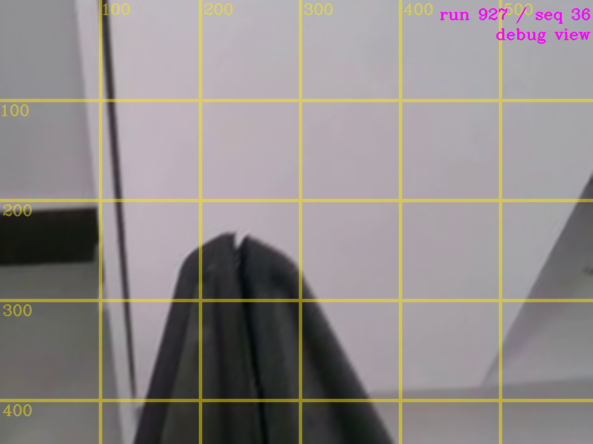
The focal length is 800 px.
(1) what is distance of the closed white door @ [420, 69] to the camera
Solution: I'd say 378 millimeters.
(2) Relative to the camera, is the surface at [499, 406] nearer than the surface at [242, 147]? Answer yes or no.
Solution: No
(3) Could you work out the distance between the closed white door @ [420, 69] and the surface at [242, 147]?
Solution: Roughly 87 millimeters.
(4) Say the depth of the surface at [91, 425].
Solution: I'd estimate 656 millimeters.
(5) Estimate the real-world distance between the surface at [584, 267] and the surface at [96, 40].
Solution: Best guess: 445 millimeters.
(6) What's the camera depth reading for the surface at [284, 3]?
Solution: Depth: 343 millimeters.
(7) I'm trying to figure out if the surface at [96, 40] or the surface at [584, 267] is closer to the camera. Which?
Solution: Looks like the surface at [96, 40].
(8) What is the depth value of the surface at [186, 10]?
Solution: Depth: 337 millimeters.
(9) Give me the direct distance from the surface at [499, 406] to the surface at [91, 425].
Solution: Approximately 343 millimeters.
